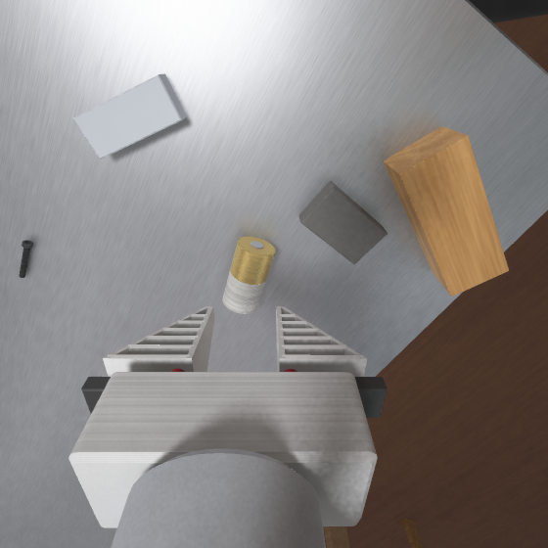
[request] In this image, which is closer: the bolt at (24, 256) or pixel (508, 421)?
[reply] The bolt at (24, 256).
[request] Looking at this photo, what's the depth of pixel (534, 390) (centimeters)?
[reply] 180.3cm.
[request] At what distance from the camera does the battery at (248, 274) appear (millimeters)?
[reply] 286mm.
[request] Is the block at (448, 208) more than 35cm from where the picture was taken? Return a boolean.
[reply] False
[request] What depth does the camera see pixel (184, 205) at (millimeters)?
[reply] 288mm.
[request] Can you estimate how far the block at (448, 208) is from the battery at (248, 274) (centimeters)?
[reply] 16.0cm.
